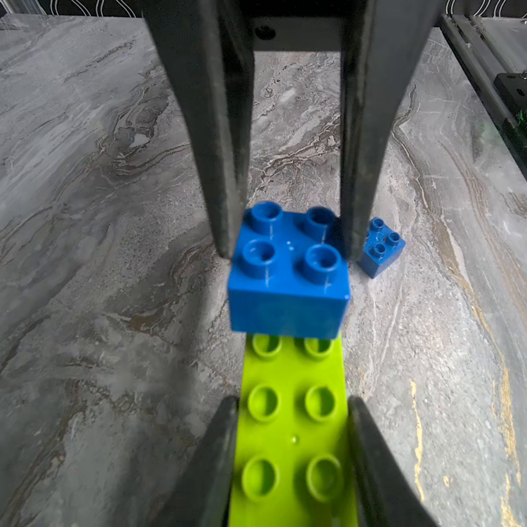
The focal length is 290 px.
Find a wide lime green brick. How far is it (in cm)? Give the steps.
Location: (292, 480)
Edges: (237, 430), (347, 430)
Size in pixels = 347 − 237 = 110 px
Real size ≈ 3.0 cm
Distance = focal length × real size ÷ size in pixels = 290 × 3.0 ÷ 110 = 7.9 cm
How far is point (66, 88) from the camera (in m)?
0.369
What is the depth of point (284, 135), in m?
0.327
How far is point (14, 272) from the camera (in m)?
0.226
